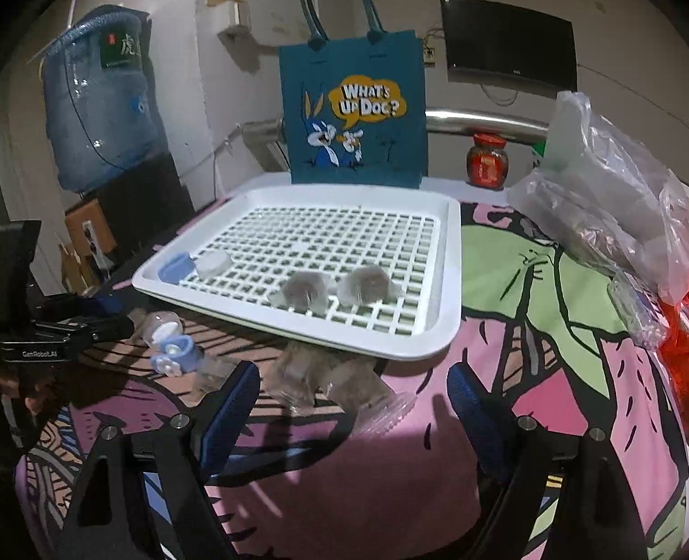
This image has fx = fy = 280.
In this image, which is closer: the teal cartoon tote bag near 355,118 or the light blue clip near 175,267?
the light blue clip
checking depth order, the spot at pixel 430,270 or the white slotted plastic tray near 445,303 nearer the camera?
the white slotted plastic tray near 445,303
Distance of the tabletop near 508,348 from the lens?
6.7 inches
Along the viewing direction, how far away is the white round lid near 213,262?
10.3 inches
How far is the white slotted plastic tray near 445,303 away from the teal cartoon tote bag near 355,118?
16.1 inches
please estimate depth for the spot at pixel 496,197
16.7 inches
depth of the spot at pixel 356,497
4.3 inches
